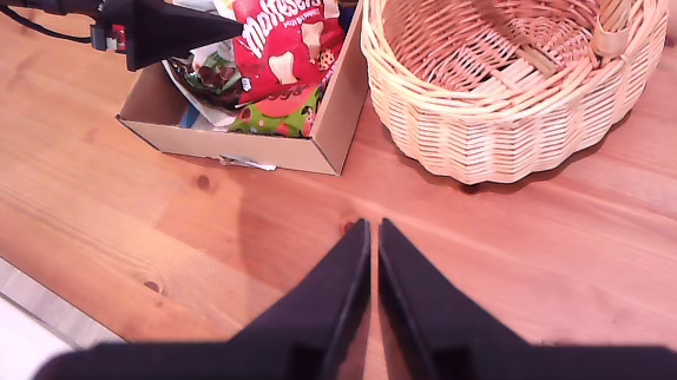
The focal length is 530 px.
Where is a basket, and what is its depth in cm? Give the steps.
Position in the image: (511, 109)
Edge pixels: (363, 11), (668, 11)
Apparent span = 668 - 363 = 305 px
True span ≈ 19.5 cm
Depth = focal length × true span / apparent span = 530 × 19.5 / 305 = 33.9 cm
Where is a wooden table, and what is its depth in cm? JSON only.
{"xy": [641, 228], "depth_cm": 37.6}
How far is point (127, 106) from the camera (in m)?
0.495
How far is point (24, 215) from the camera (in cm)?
54.4
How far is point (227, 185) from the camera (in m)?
0.493
